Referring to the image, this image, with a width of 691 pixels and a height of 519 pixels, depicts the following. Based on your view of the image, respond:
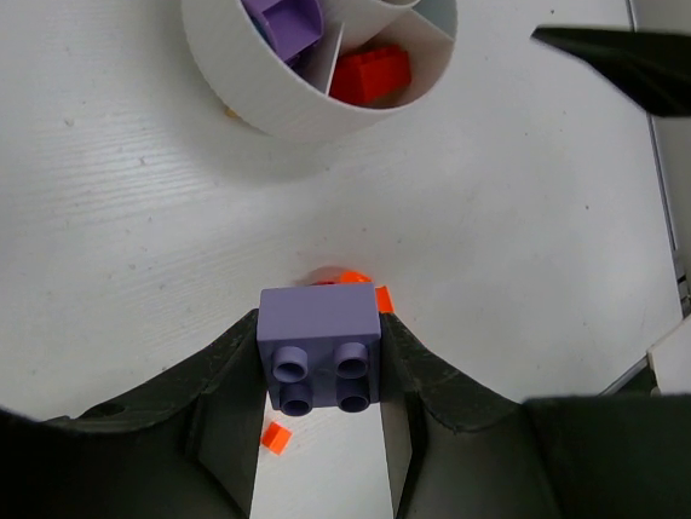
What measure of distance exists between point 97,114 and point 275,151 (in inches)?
4.30

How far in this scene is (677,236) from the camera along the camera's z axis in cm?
67.5

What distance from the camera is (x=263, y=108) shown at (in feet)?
0.863

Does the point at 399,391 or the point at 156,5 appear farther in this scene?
the point at 156,5

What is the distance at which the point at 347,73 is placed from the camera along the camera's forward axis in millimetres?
264

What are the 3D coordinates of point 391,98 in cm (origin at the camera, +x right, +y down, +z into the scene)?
(2.8, -9.6, 28.6)

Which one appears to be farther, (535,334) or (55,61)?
(535,334)

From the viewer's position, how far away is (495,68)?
17.67 inches

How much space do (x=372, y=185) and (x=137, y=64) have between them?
0.178 meters

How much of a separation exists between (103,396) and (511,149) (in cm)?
39.8

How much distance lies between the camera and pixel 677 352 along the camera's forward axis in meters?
0.616

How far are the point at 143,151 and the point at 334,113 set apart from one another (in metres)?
0.117

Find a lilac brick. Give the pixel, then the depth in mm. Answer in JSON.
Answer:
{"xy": [320, 347], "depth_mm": 123}

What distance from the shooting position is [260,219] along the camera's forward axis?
315 mm

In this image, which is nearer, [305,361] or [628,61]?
[305,361]

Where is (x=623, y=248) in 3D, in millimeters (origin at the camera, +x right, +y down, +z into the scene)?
(331, -13, 563)

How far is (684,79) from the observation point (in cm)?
18.8

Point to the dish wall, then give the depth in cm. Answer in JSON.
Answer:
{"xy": [266, 96], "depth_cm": 25.0}

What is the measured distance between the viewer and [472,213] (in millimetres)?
425
